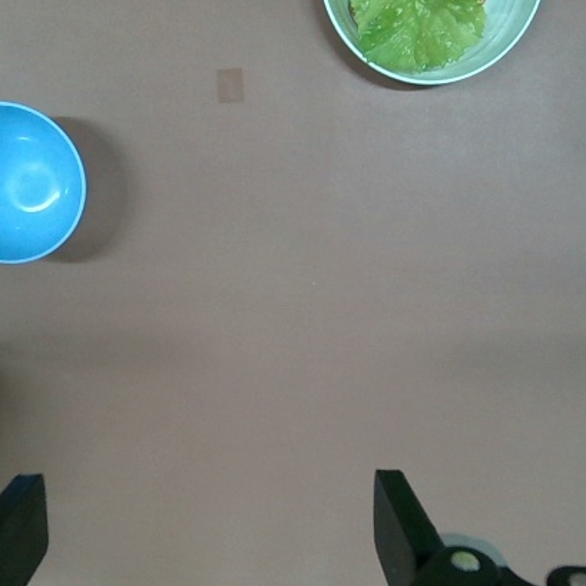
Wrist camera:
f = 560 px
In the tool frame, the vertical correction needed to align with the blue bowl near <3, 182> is 4 in up.
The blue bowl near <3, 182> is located 17 in from the end effector's fingertips.
